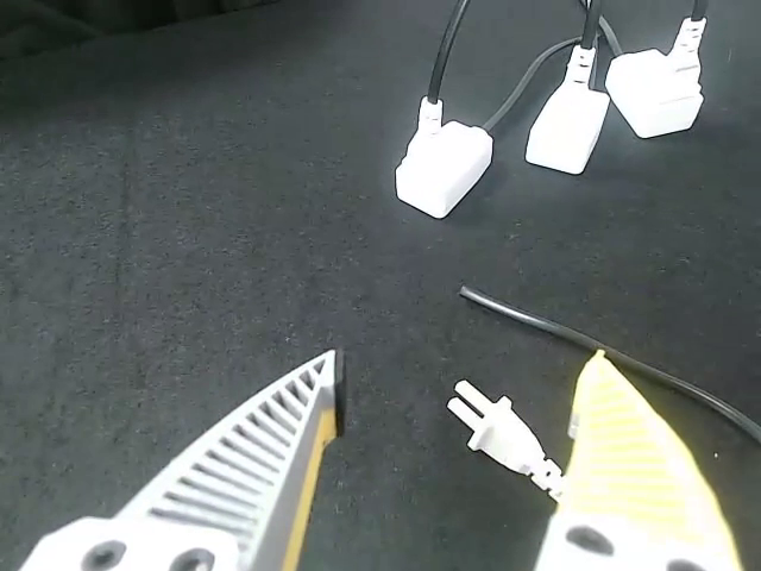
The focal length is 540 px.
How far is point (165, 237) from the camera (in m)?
0.277
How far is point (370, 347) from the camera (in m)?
0.231
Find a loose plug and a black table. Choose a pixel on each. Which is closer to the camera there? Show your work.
Loose plug: pixel (500, 432), depth ~ 18.8 cm
Black table: pixel (180, 179), depth ~ 30.0 cm
Comparison: 18.8 < 30.0
Closer: loose plug
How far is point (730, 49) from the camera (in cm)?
31.8
